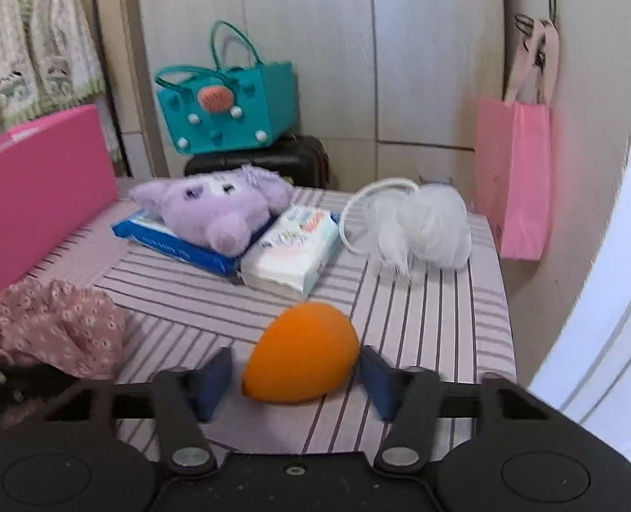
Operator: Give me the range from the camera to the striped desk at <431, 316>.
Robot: Approx. 19.2 centimeters.
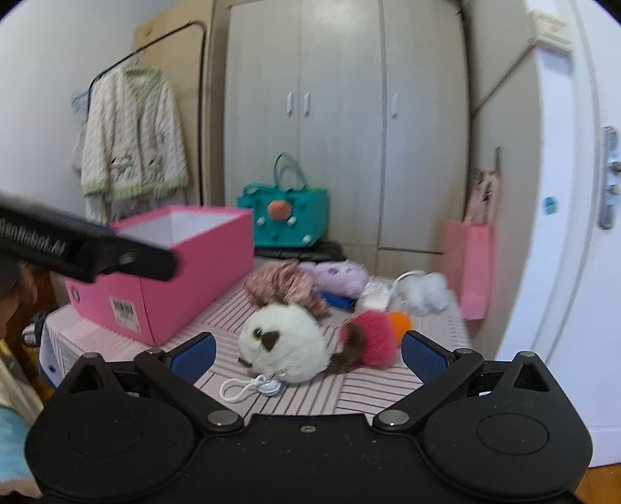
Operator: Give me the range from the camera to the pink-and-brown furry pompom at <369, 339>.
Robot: Approx. 28.5 centimeters.
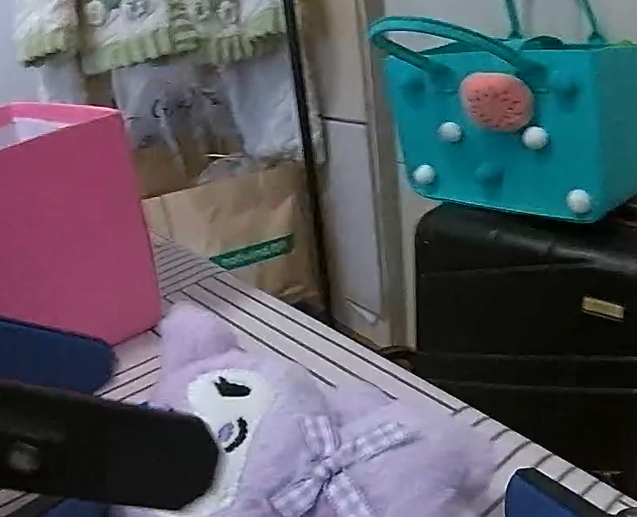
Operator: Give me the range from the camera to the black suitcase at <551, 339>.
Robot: Approx. 71.8 centimeters.
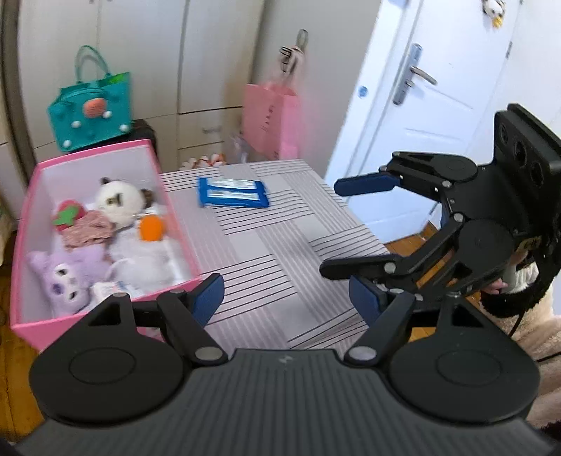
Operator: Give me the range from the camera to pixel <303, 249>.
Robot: Approx. 42.9 centimeters.
